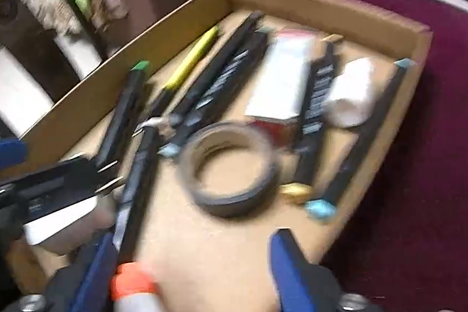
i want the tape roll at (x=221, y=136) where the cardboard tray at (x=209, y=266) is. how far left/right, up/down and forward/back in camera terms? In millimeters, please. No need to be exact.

Left 9 mm, down 71 mm, back 37 mm

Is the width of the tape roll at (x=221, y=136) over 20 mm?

Yes

